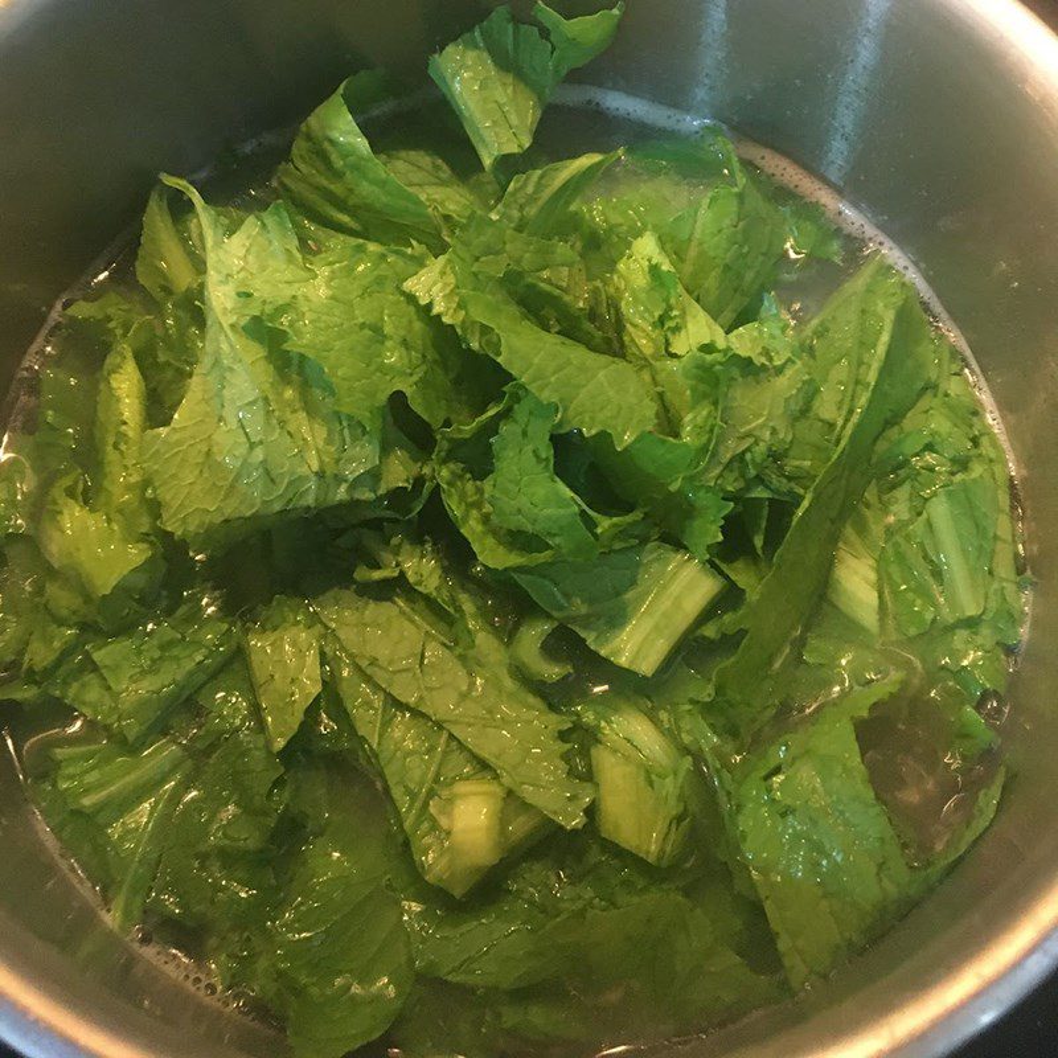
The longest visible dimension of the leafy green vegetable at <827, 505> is 9.5 centimeters.
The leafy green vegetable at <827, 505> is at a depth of 30.6 centimeters.
